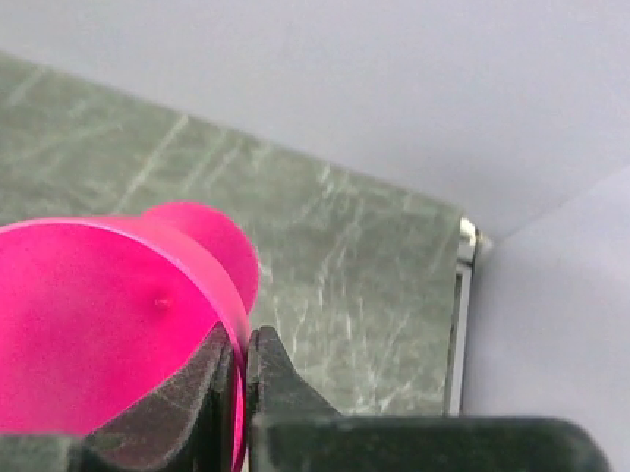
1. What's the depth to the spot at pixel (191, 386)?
96 mm
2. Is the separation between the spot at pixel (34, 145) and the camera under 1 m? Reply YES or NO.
YES
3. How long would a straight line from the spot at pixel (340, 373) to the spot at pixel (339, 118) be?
247 mm
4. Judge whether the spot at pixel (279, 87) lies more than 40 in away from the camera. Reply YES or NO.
NO
